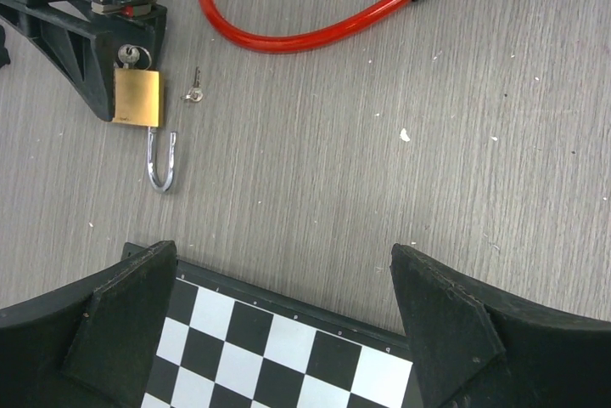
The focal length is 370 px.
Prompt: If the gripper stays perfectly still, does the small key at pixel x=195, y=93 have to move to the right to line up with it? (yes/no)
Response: yes

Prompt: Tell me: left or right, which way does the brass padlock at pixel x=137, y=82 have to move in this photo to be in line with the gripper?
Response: right

